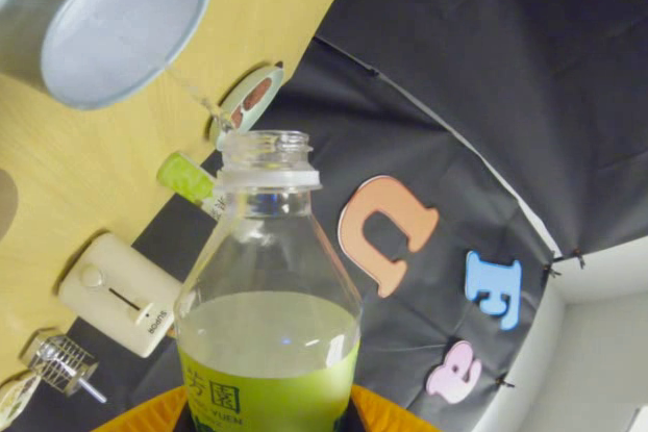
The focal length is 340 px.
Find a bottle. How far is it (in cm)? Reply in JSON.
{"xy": [267, 303], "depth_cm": 8.9}
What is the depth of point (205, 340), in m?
0.090
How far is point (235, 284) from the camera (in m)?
0.091
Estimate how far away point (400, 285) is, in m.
0.911
